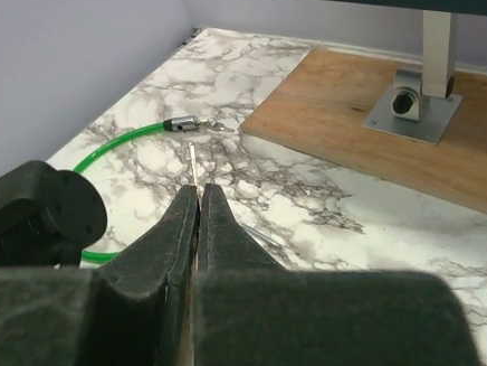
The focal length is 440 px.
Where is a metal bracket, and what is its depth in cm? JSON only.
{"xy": [414, 110], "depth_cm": 55.7}
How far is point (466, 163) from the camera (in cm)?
50.9
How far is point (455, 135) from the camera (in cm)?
54.3
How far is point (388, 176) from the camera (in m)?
0.538
